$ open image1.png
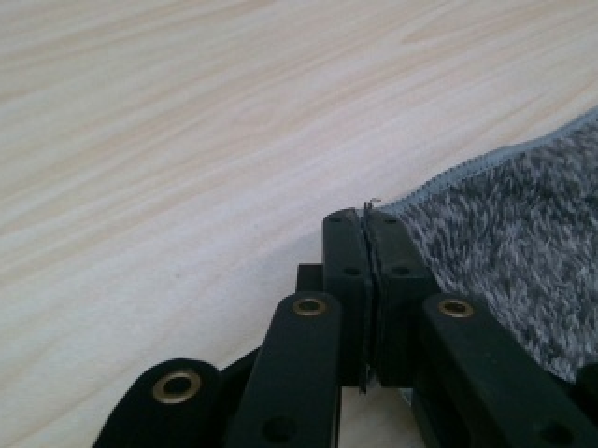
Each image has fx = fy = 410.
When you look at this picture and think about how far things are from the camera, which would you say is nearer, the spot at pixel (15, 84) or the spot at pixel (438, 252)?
The spot at pixel (438, 252).
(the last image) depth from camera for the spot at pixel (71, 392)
12.5 centimeters.
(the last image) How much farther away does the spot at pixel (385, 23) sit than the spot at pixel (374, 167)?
3.3 centimeters.
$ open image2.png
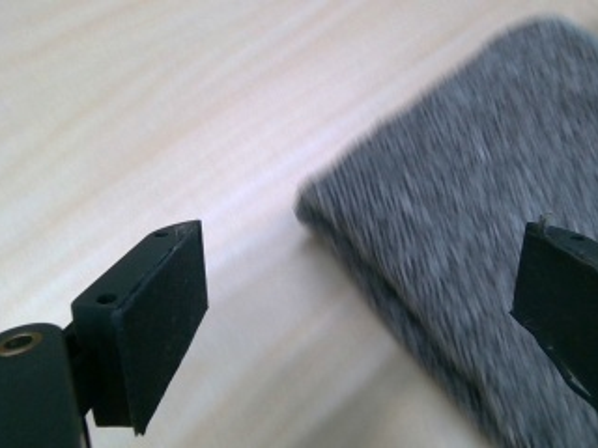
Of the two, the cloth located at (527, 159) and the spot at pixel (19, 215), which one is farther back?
The spot at pixel (19, 215).
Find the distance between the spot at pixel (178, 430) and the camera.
12.8 centimeters.
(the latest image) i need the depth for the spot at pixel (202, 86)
19.6 centimeters.
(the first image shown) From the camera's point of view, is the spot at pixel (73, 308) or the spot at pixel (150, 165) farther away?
The spot at pixel (150, 165).
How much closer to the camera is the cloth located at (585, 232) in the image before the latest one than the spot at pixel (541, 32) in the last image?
2.7 centimeters.
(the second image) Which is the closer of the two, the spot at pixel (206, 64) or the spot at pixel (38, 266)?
The spot at pixel (38, 266).
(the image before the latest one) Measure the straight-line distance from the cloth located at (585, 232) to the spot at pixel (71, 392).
16.8 centimeters.
